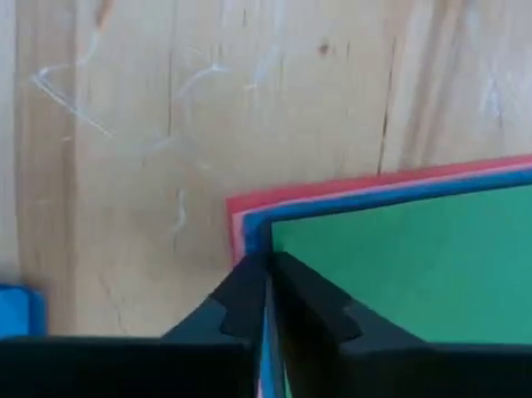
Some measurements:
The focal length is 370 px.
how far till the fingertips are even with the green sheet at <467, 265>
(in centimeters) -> Around 0.9 centimeters to go.
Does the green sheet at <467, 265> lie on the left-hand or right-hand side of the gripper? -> Right.
